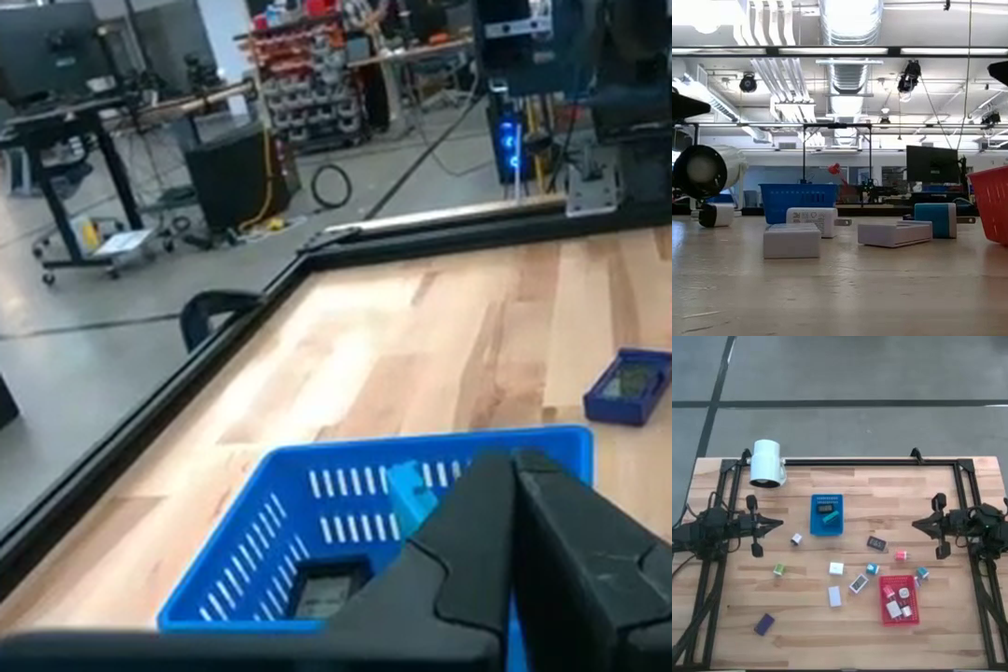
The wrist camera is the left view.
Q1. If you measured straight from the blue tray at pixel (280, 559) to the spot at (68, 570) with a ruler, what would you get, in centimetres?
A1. 14.7 centimetres.

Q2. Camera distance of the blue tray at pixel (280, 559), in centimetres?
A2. 33.4 centimetres.

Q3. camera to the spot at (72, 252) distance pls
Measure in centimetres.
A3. 432.9 centimetres.

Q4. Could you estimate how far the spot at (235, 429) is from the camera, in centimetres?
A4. 51.6 centimetres.

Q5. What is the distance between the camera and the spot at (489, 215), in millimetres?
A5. 778 millimetres.

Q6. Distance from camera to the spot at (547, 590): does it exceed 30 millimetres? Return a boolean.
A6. True

